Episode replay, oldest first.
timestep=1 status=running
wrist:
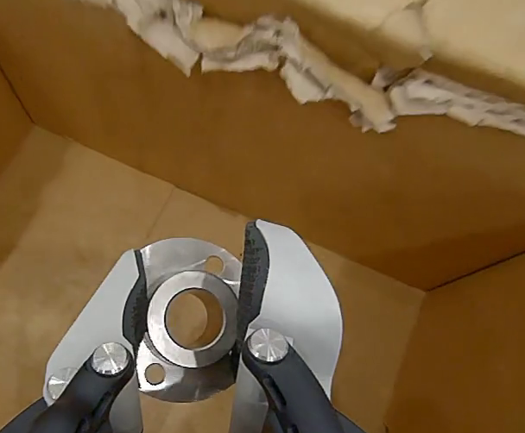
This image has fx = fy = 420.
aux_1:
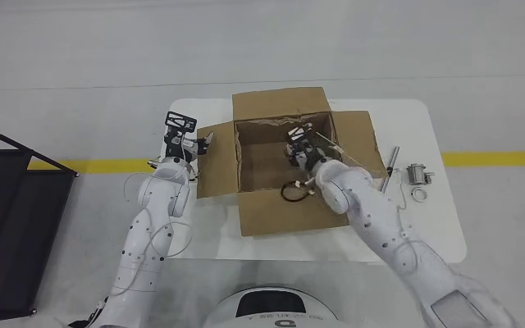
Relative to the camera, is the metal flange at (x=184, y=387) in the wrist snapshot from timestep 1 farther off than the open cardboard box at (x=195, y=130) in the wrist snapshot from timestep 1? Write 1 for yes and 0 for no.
0
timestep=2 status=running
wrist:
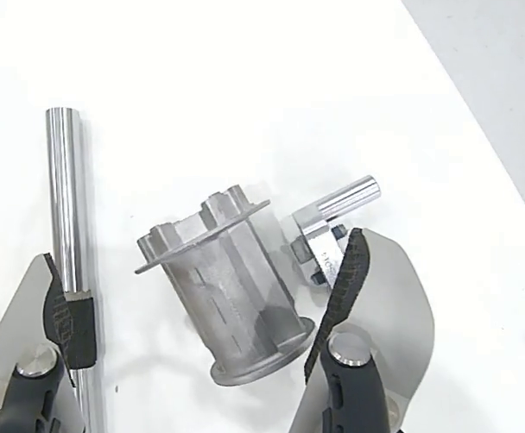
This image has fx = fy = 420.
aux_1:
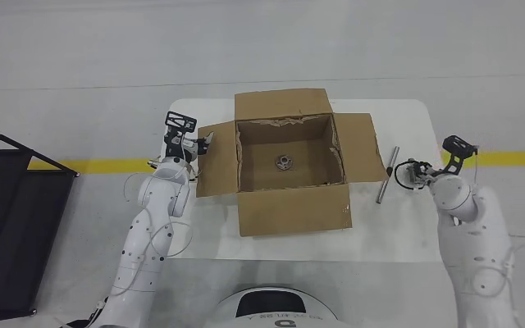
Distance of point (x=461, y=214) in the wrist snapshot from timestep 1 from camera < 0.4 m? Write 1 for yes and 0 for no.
1
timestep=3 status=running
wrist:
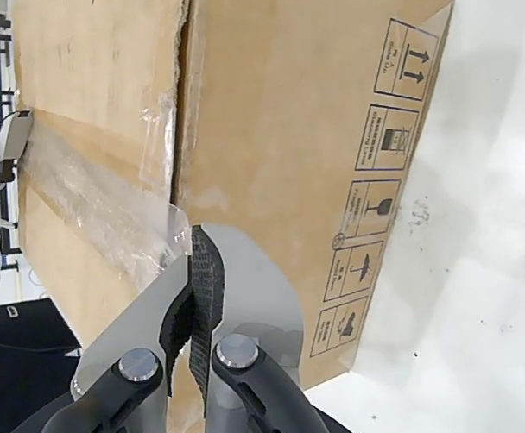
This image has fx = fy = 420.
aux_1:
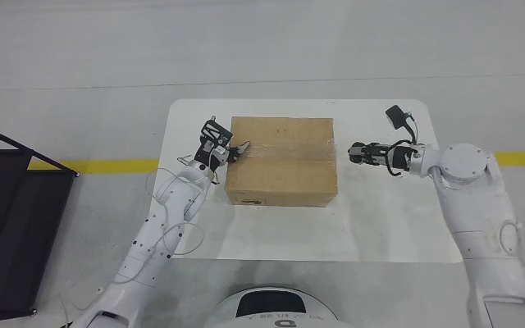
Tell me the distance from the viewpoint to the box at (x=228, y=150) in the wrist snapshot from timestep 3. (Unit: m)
Approximately 0.164 m.
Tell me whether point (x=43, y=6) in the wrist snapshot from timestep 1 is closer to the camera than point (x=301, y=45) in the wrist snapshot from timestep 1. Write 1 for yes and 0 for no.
0
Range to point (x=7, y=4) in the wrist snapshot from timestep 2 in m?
Approximately 0.200 m.
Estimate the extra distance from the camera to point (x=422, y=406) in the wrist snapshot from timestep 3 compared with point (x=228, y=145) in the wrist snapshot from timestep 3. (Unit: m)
Approximately 0.096 m.
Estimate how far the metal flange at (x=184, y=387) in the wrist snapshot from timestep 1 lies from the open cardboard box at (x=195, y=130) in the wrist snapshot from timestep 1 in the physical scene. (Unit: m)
Approximately 0.140 m.
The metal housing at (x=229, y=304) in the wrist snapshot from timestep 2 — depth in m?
Approximately 0.141 m.
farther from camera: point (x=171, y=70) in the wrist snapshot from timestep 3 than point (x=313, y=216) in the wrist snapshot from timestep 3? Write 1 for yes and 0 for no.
0
